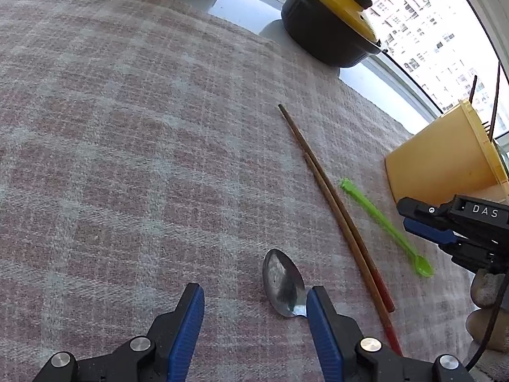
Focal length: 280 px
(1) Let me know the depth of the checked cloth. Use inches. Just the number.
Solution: 5.2
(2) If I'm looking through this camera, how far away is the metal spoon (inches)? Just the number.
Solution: 6.8
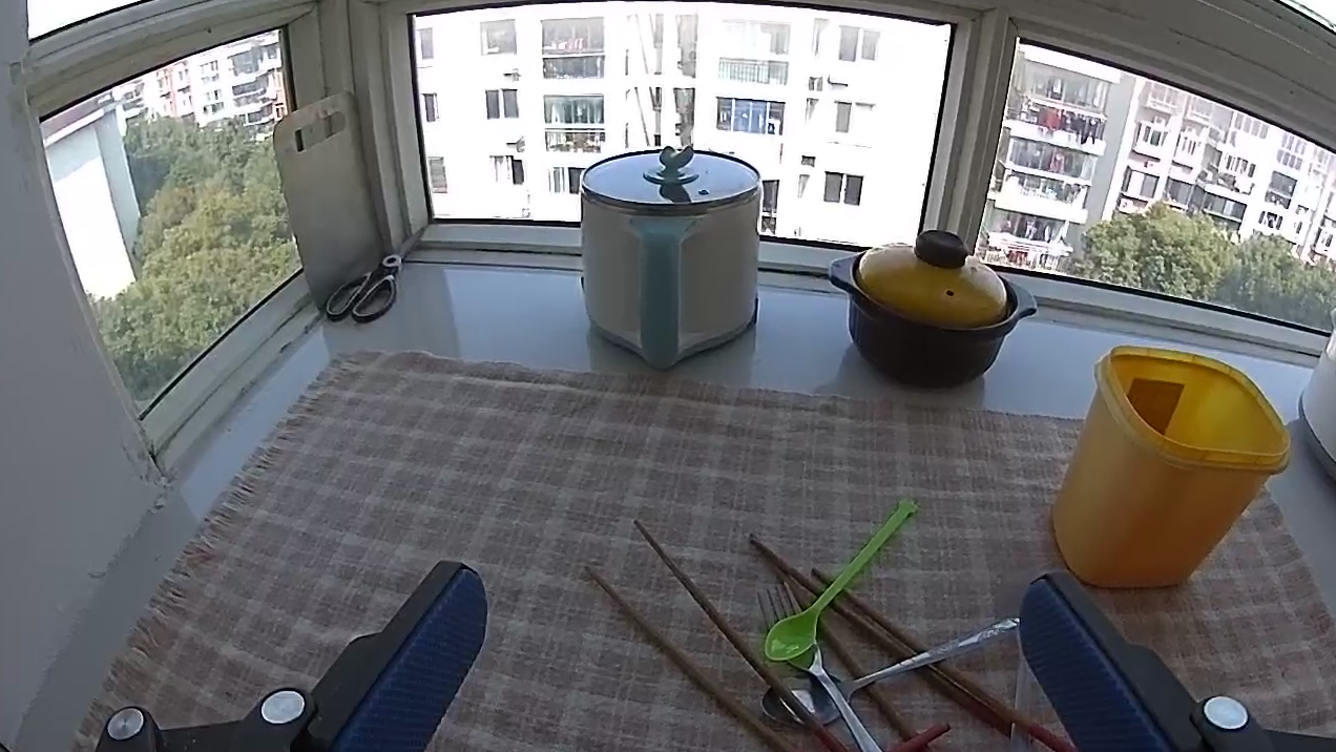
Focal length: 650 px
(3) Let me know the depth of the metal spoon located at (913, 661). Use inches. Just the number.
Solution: 13.5
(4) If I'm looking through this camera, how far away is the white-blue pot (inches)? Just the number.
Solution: 19.5
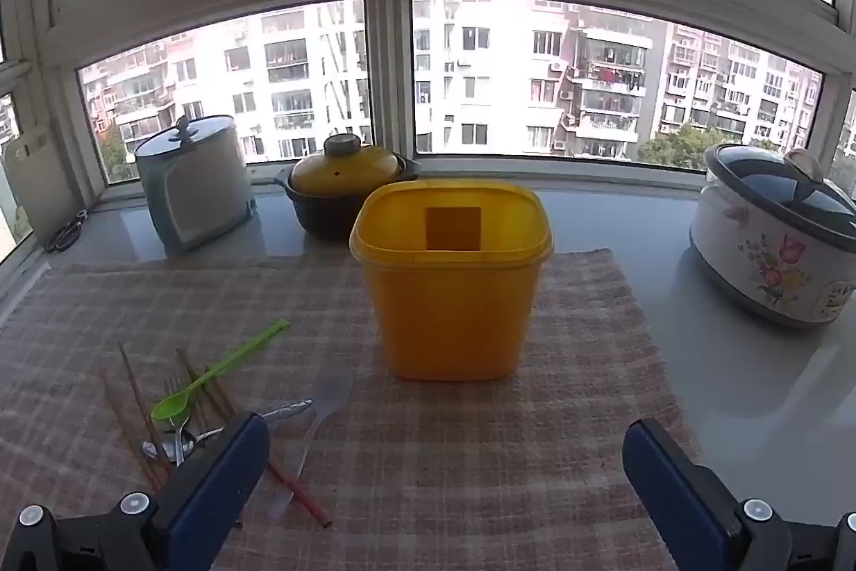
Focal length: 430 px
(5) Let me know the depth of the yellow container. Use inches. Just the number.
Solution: 11.3
